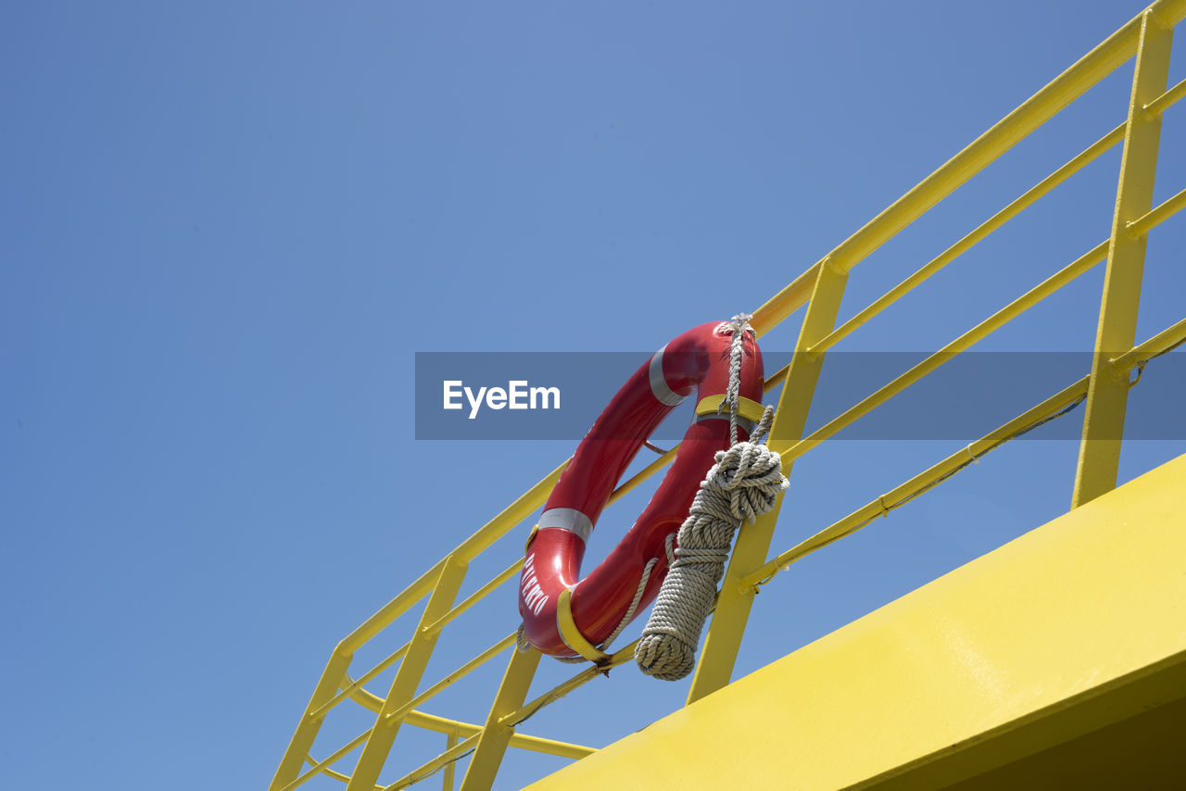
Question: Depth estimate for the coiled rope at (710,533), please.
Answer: Looks like 2.89 meters.

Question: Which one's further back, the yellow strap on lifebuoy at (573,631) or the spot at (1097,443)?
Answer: The yellow strap on lifebuoy at (573,631) is farther.

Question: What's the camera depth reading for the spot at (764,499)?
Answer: The spot at (764,499) sits about 2.84 meters away.

